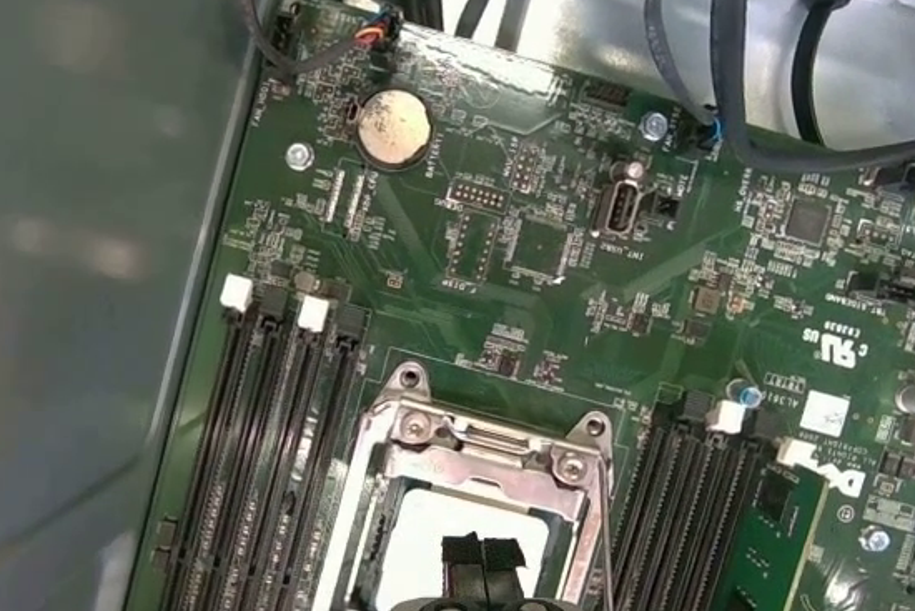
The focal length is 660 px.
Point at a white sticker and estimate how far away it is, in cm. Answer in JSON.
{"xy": [822, 412], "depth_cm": 19.8}
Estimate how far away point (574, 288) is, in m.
0.193
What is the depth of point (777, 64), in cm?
20.4
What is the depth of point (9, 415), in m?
0.112
